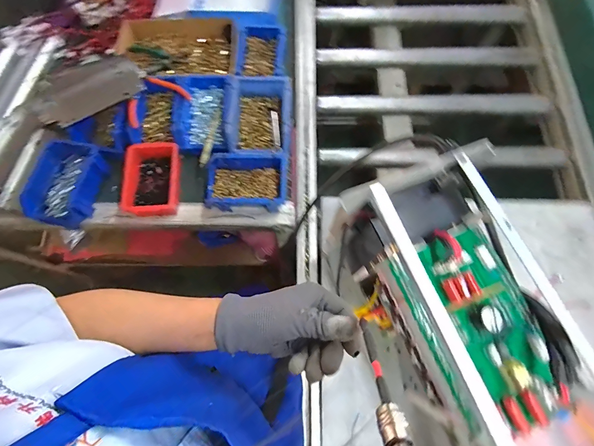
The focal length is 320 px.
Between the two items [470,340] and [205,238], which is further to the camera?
[205,238]

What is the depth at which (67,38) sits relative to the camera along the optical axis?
77.0 centimetres

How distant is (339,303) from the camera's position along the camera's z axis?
12.91 inches

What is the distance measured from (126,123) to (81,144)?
9.7 centimetres

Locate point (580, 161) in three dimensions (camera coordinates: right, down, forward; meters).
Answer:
(0.677, -0.147, 0.759)

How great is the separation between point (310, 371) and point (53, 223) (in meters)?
0.61

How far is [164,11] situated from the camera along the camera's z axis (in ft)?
2.48

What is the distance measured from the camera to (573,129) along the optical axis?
79.4 cm

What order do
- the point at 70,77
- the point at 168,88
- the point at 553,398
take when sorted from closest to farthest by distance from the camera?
the point at 553,398, the point at 70,77, the point at 168,88

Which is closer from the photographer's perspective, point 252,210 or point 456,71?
point 252,210

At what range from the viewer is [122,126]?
25.75 inches

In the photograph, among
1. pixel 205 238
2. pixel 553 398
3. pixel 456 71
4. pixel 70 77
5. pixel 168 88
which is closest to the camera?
pixel 553 398

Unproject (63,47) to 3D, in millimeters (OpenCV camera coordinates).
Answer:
(-559, -421, 761)

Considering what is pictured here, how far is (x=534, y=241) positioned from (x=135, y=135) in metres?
0.87

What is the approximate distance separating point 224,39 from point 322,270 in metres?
0.60

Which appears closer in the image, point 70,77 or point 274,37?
point 70,77

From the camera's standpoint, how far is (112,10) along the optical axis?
0.81m

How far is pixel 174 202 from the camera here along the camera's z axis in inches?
24.07

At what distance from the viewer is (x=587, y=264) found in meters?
0.66

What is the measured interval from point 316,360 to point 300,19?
873 mm

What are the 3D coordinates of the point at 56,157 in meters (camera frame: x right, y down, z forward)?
(-0.480, -0.131, 0.633)

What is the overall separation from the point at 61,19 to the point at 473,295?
105.2cm

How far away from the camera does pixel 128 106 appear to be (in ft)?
2.11
